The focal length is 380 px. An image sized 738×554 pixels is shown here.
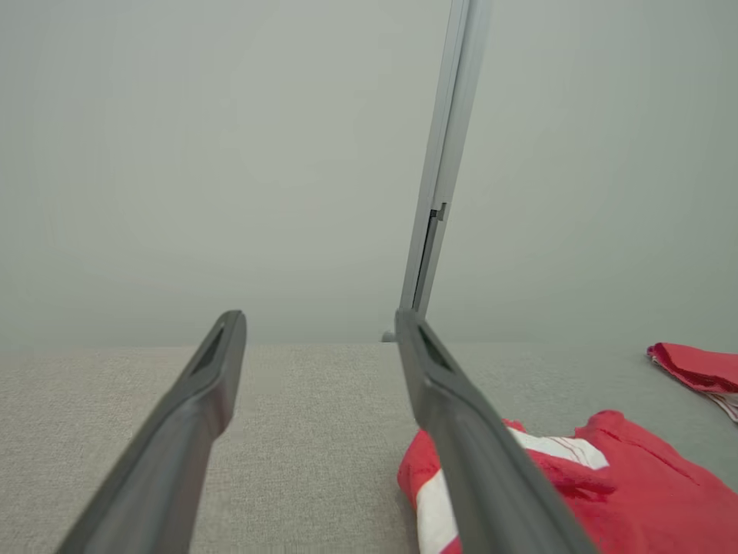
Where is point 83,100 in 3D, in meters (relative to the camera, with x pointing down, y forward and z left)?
(-0.258, 0.505, 0.412)

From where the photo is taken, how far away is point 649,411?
15.91 inches

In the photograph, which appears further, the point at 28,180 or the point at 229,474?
the point at 28,180

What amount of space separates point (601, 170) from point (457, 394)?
859 mm

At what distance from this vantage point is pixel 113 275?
23.58 inches

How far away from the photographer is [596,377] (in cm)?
46.1

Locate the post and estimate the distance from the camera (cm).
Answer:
(444, 154), 69.9 cm

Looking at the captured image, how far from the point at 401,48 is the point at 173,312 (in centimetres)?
58.9

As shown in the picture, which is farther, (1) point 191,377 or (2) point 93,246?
(2) point 93,246

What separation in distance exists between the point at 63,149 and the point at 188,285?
278mm

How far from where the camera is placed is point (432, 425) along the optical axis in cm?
7.9

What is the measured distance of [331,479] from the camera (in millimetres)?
262

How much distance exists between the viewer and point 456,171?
71.3cm

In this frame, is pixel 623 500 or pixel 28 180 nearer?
pixel 623 500

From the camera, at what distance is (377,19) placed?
58.5cm

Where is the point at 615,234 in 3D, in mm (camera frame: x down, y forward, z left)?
(-89, 848, -520)

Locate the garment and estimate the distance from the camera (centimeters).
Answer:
(621, 477), 21.5 centimeters

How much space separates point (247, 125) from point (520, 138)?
18.94 inches

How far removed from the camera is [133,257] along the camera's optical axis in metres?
0.60
